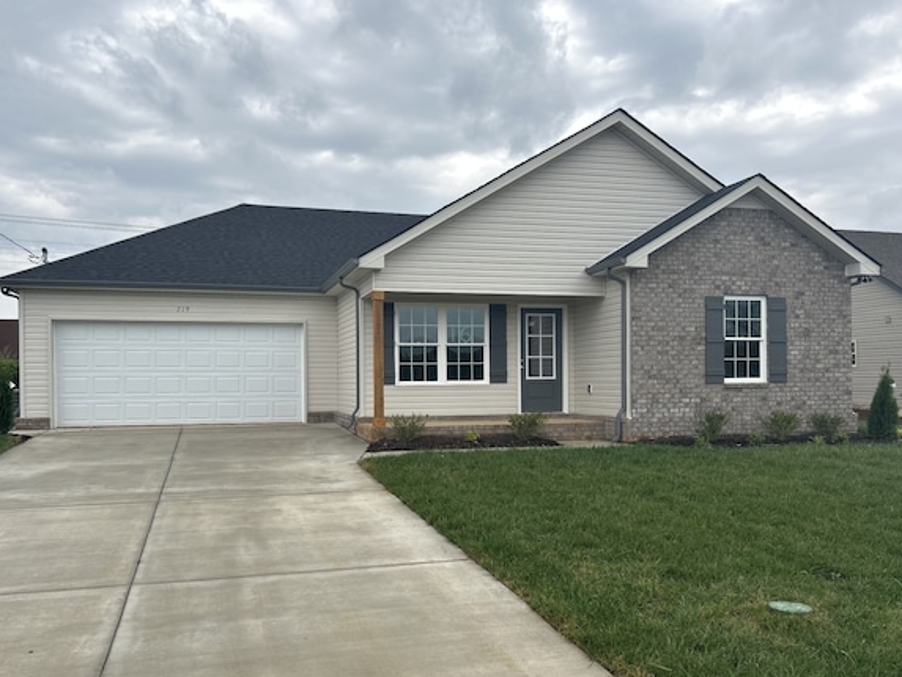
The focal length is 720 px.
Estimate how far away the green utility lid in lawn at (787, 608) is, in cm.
436.7
